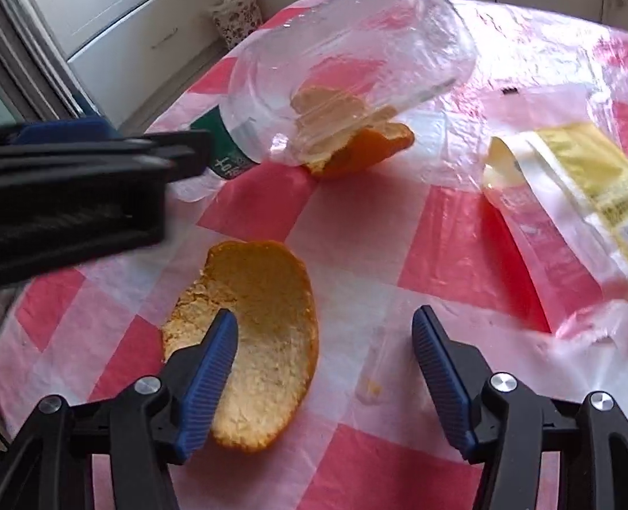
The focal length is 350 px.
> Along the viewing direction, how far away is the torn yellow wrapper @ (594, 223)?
114 mm
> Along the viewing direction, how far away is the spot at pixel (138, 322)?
154 mm
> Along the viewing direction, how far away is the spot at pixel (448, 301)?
127 mm
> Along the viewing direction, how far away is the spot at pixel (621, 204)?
113 mm
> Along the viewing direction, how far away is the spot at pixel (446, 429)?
80 mm
